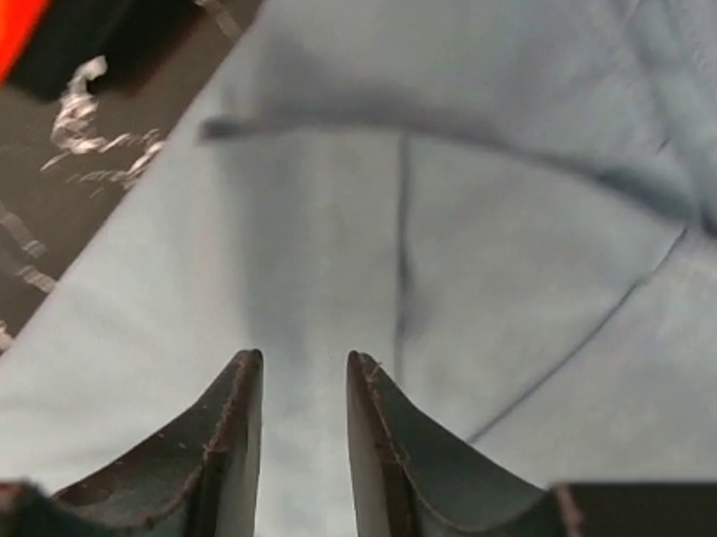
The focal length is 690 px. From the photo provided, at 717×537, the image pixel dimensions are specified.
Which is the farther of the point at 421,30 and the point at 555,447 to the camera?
the point at 555,447

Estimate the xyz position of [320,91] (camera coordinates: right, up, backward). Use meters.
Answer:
(-0.011, 0.049, -0.188)

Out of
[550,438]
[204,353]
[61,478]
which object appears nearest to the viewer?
[550,438]

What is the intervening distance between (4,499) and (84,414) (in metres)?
0.258

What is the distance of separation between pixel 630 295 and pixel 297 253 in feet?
0.314

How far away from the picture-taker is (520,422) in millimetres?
207

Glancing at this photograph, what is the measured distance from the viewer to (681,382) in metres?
0.186

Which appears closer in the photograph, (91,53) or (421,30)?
(421,30)

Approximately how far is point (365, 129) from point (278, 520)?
0.149 m

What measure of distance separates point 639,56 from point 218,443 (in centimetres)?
13.3

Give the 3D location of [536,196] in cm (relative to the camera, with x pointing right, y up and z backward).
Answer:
(4.6, 1.9, -18.2)

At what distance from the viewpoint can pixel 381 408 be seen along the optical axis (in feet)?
0.351

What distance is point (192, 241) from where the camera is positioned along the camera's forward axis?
0.225 m

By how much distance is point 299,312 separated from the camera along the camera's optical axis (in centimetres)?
22.1

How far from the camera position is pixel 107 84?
224 mm

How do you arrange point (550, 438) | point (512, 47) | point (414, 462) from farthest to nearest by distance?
point (550, 438)
point (512, 47)
point (414, 462)

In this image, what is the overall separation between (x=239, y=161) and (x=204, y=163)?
0.042 feet

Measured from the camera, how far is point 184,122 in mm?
211

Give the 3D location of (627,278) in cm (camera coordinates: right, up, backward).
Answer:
(7.0, -0.3, -18.2)

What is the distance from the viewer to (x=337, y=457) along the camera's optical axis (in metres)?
0.238

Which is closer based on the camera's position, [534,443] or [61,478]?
[534,443]

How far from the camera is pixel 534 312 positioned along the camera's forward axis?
0.637ft

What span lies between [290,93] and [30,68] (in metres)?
0.083
